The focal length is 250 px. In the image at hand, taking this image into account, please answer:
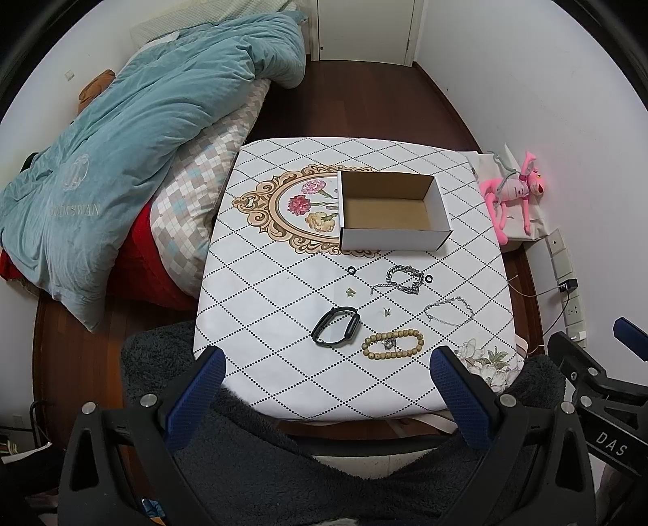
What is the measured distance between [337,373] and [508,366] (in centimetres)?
31.1

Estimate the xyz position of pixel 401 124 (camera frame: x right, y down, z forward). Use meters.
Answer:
(0.447, -0.890, 1.230)

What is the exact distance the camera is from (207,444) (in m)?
0.241

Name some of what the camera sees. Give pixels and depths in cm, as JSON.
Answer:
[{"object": "table", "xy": [259, 364], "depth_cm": 35.1}]

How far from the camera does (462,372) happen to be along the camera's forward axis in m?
0.084

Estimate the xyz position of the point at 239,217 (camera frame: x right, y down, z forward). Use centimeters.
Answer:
(-16.6, -11.0, 44.6)

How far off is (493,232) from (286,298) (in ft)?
1.443

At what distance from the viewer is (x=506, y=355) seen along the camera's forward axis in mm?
343

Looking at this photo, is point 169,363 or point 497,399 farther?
point 169,363

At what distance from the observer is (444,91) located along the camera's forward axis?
1.269 meters

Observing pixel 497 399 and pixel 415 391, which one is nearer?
pixel 497 399

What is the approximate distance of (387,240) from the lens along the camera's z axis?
38.3 centimetres

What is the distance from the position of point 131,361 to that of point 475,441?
0.408 metres

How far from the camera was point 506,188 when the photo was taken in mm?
725

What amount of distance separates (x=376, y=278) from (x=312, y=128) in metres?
1.151

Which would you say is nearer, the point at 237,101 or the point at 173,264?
the point at 173,264

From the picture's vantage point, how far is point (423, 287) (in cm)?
39.4

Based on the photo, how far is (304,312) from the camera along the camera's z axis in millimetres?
381
